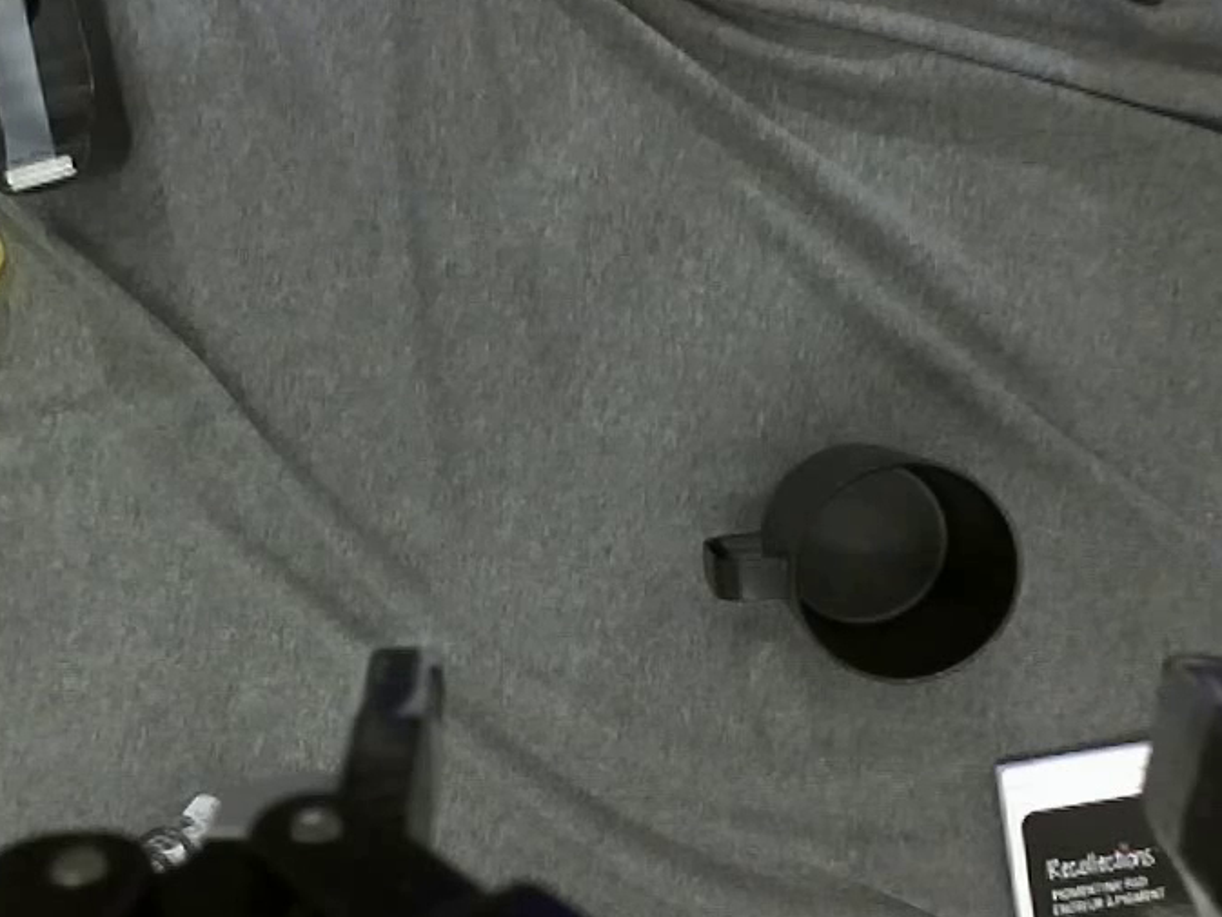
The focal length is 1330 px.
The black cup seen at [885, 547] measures 10.7 cm across.
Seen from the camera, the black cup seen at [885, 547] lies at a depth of 56.7 cm.
